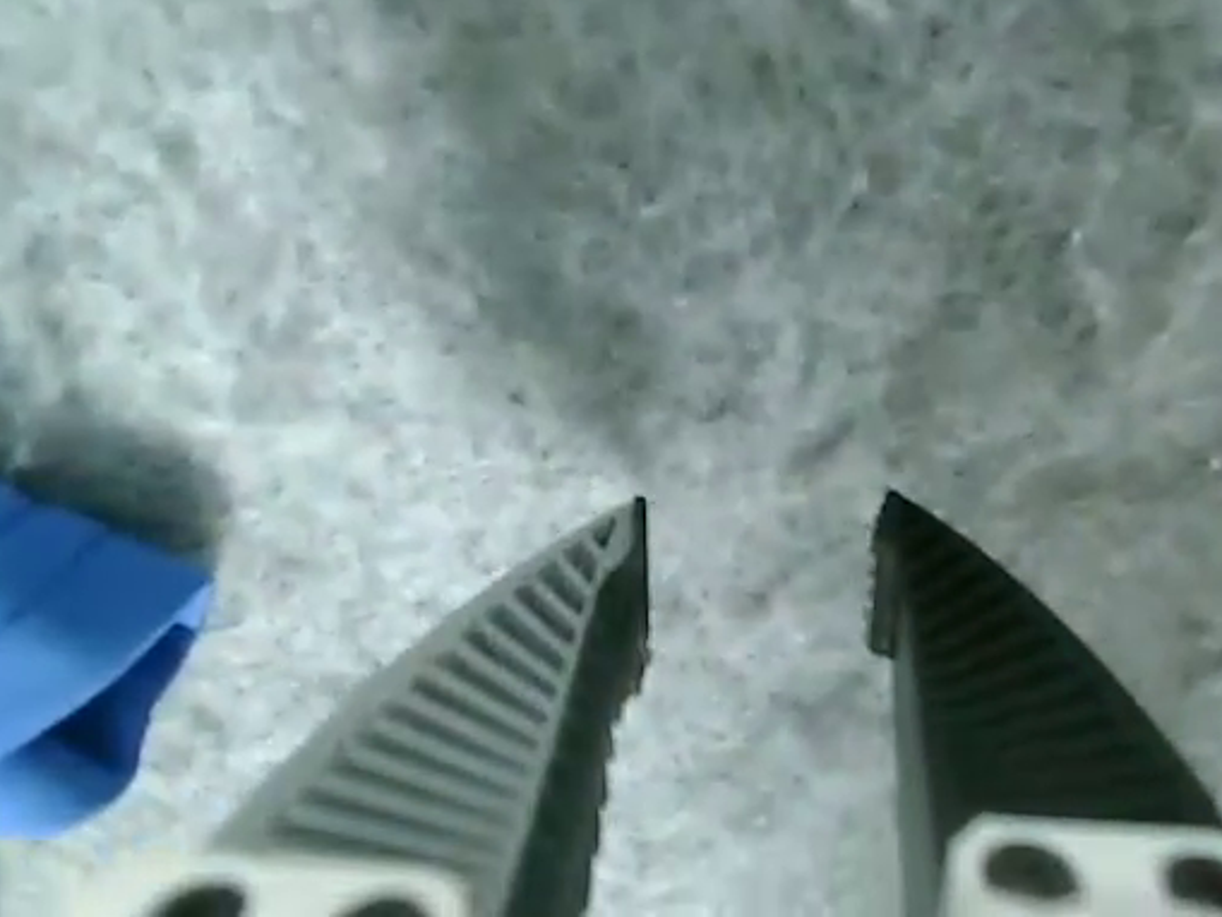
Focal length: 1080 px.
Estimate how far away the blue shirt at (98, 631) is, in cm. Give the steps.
Physical span ≈ 3.1 cm
Edges: (98, 519), (98, 810)
Apparent span = 810 - 519 = 291 px
Distance from the camera = focal length · physical span / apparent span = 1080 · 3.1 / 291 = 11.5 cm
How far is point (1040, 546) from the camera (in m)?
0.14
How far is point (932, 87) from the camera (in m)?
0.10
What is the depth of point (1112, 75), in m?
0.10
